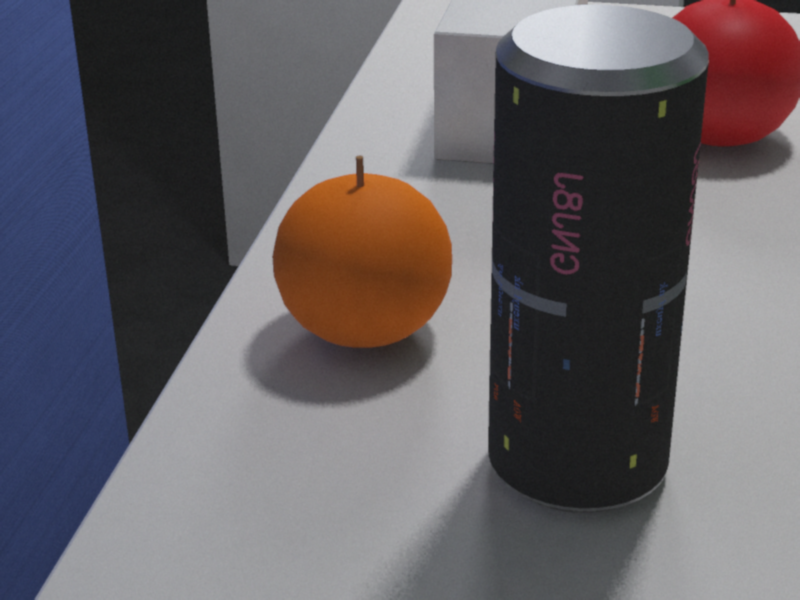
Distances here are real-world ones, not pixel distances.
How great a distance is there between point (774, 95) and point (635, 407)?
240 mm

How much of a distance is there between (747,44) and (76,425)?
0.515 meters

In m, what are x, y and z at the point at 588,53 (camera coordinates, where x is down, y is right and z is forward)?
(-0.060, 0.046, 0.358)

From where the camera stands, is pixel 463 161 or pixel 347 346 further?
pixel 463 161

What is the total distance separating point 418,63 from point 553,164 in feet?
1.178

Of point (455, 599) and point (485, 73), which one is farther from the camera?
point (485, 73)

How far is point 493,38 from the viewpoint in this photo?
0.585 meters

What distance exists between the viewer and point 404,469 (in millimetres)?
437

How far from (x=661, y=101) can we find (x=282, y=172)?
1621 millimetres

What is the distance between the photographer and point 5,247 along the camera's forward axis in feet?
2.647

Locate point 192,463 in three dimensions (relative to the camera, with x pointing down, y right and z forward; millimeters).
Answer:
(49, -62, 441)

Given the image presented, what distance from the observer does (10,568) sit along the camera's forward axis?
0.852 m

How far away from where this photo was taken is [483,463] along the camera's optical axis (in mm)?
439

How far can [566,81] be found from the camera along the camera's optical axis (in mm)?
350

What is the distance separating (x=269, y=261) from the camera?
0.546m

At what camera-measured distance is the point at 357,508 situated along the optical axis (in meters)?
0.421

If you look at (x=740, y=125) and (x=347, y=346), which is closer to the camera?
(x=347, y=346)
